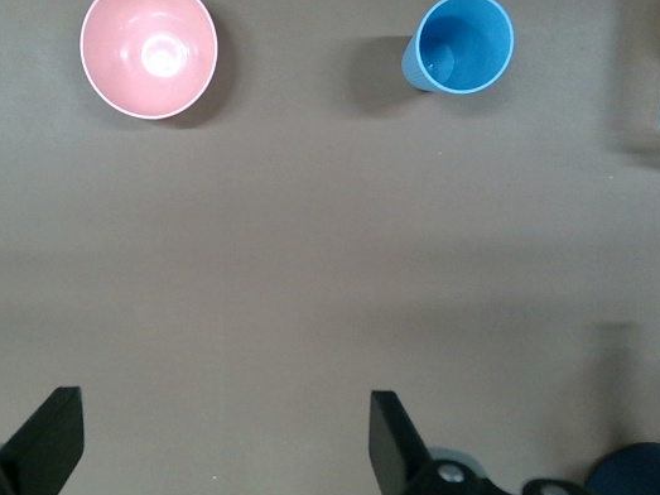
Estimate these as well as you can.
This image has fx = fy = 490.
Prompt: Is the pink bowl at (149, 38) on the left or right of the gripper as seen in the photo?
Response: Left.

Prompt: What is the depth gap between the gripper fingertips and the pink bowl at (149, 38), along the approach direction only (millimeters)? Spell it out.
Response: Three hundred seventy-eight millimetres.

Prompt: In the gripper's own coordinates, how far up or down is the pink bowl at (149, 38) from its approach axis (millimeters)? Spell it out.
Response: Two hundred twelve millimetres up.

